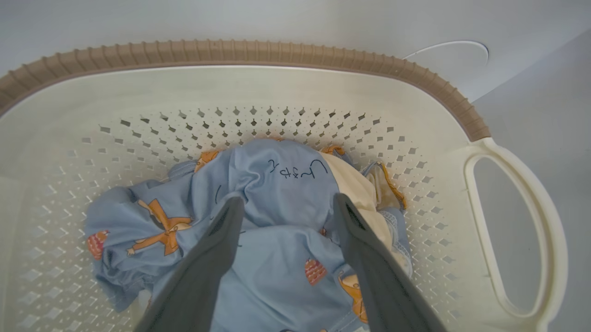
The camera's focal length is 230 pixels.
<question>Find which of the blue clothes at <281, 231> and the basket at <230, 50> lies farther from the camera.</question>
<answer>My answer is the blue clothes.</answer>
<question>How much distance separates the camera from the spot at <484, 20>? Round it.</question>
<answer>It's roughly 6 in from the lens.</answer>
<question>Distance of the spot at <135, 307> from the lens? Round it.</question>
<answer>It's roughly 7 in from the lens.</answer>
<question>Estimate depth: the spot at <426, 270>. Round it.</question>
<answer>Maybe 7 in.</answer>
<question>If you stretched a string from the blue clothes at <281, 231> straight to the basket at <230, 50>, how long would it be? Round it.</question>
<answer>5 in or so.</answer>
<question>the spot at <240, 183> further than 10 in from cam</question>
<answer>no</answer>
